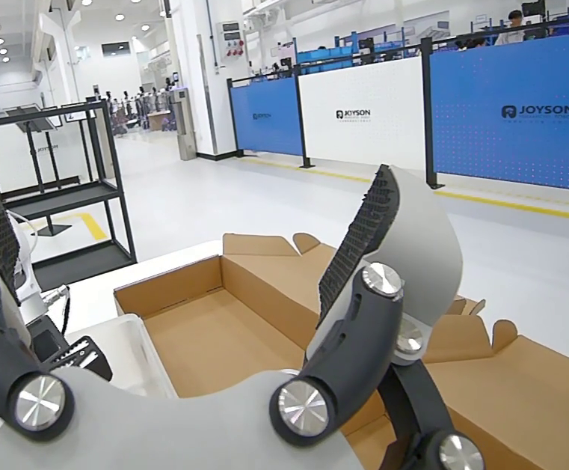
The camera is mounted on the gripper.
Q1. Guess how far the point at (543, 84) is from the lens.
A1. 2.22 m

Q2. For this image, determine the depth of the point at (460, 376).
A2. 0.47 m

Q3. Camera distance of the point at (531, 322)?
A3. 1.58 m

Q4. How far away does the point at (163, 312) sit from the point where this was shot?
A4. 0.63 m

